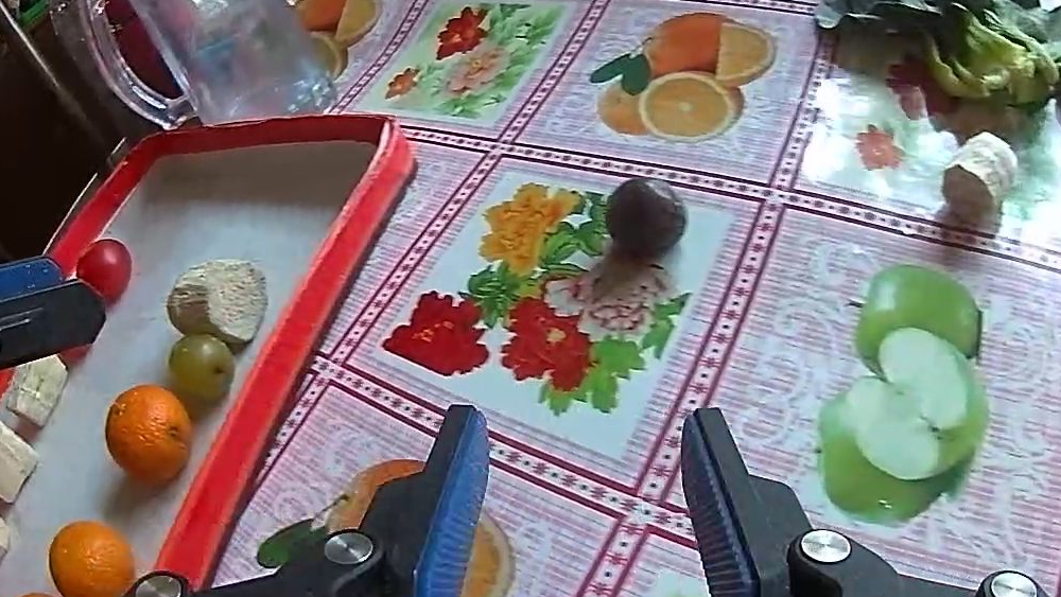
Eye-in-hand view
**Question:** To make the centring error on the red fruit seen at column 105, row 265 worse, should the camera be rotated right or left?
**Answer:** Right

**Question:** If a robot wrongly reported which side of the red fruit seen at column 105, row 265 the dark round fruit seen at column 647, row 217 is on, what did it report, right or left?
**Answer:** Left

